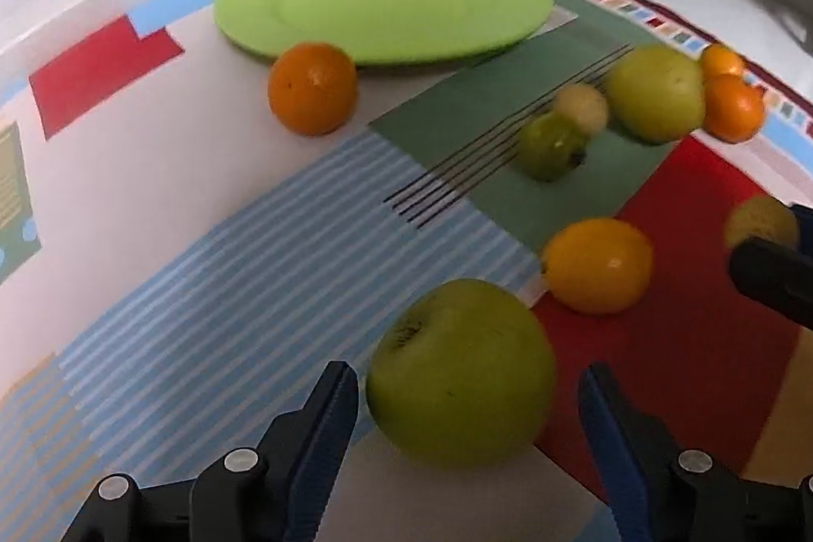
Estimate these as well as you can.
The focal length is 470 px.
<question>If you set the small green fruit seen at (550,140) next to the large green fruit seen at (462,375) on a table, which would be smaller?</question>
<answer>small green fruit</answer>
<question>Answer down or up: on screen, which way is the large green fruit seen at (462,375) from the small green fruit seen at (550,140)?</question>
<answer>down</answer>
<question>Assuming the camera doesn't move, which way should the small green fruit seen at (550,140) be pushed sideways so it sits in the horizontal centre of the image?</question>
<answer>left</answer>
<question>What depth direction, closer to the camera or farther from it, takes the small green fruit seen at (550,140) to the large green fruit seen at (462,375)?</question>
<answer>closer</answer>
